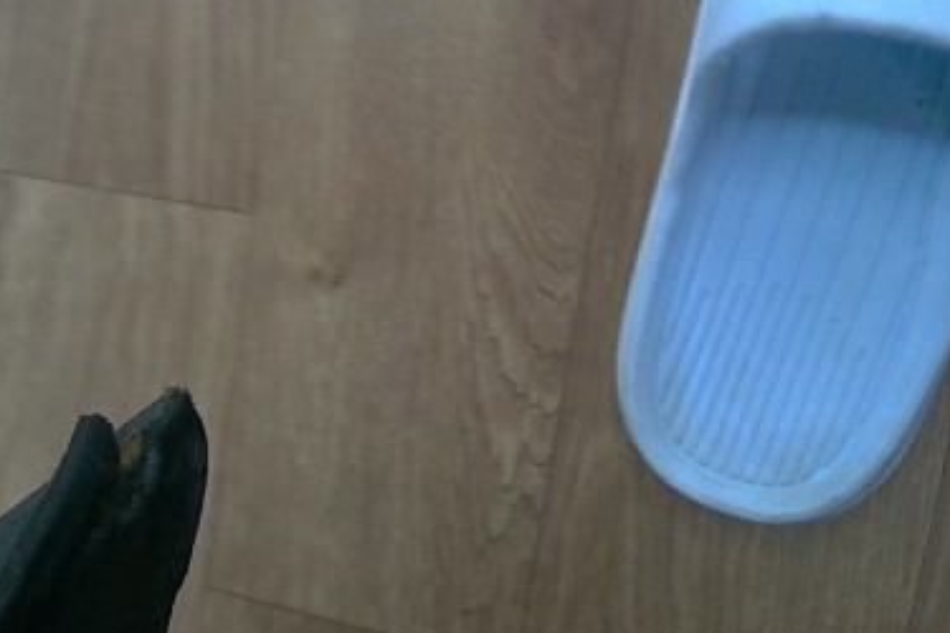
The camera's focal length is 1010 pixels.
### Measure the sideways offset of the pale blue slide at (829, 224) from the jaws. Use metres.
From here, 0.073 metres right.

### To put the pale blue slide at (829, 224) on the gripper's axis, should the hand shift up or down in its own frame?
Shift down.

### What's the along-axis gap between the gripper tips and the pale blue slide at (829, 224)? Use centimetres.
14.7 centimetres more.

